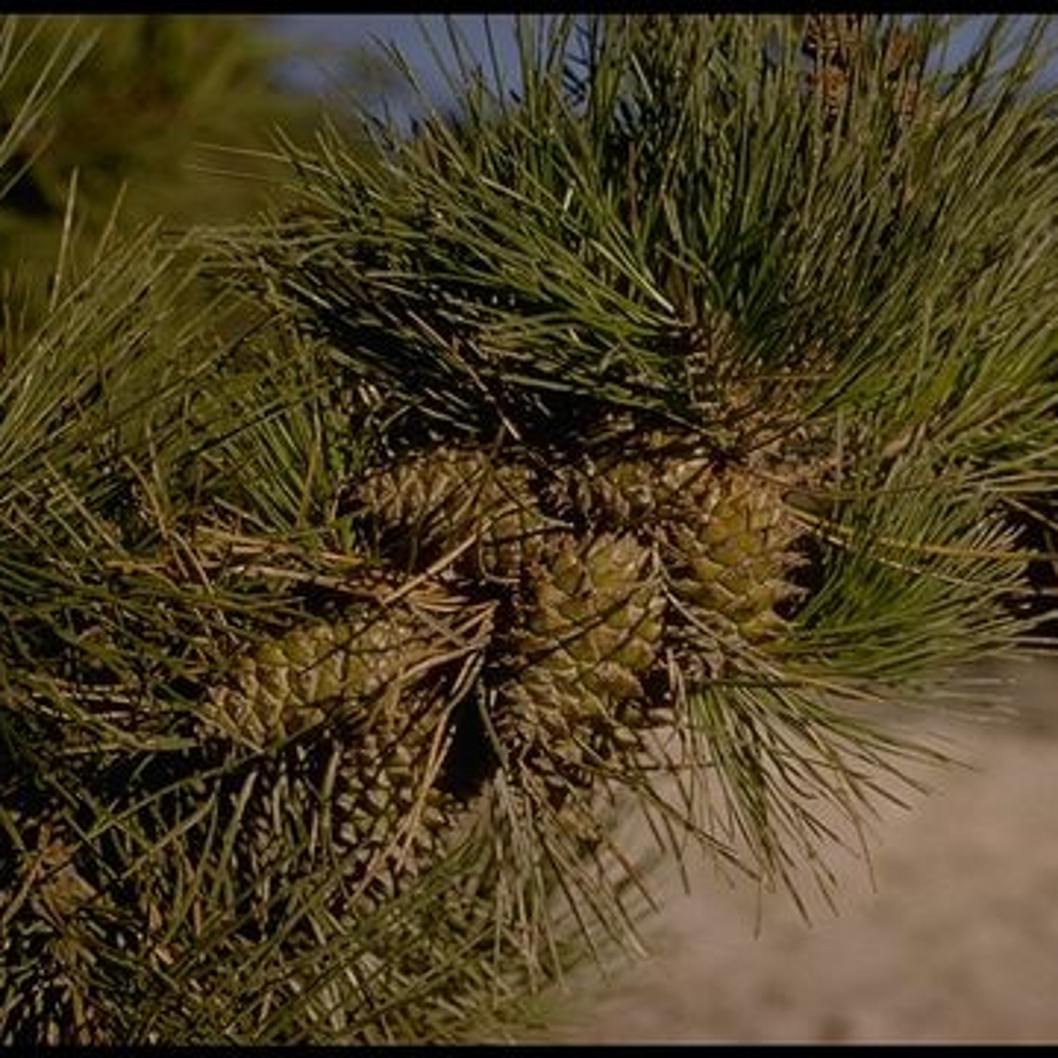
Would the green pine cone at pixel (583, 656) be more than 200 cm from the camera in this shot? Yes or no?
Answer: no
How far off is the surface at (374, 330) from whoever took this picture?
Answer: 103.6 cm
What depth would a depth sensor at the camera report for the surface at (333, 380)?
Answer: 103.6 cm
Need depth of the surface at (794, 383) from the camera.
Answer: 102.2 cm
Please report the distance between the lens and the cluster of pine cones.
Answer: 100.7 cm
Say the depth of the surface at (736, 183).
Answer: 100.9 cm
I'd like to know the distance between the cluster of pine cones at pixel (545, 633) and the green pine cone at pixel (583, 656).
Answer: 1.5 cm
